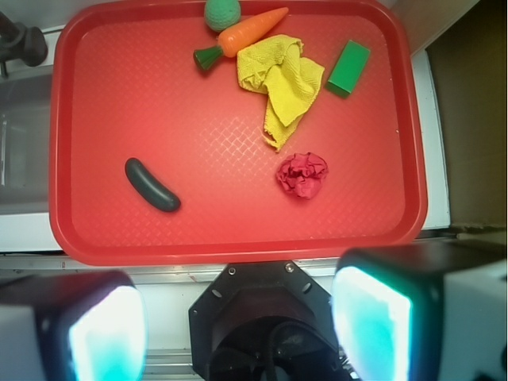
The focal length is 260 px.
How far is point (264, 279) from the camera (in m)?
0.264
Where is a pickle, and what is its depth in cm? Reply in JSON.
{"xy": [152, 184], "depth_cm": 26.2}
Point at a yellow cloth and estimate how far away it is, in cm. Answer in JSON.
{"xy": [282, 78], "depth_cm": 27.5}
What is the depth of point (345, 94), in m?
0.285
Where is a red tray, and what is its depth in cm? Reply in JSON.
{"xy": [238, 230], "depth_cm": 28.3}
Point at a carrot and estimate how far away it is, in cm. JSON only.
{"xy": [242, 36], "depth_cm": 27.2}
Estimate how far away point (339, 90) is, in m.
0.284
